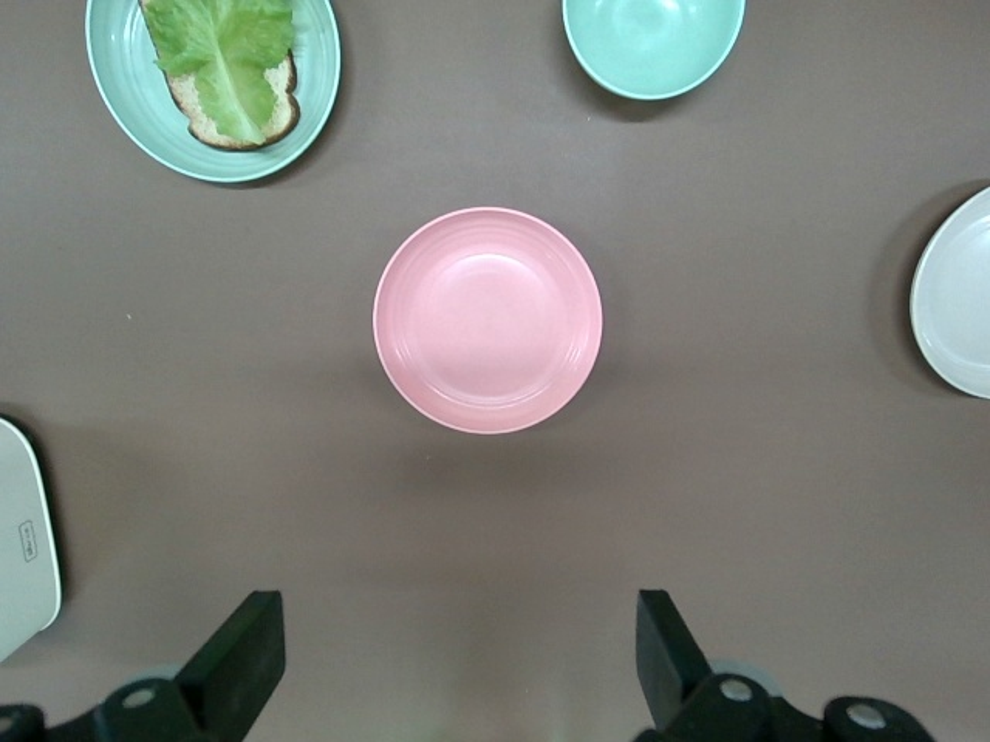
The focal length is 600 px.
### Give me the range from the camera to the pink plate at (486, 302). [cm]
53.5 cm

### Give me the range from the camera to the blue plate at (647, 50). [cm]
47.8 cm

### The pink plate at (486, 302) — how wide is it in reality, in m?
0.196 m

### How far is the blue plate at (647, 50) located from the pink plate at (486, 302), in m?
0.242 m

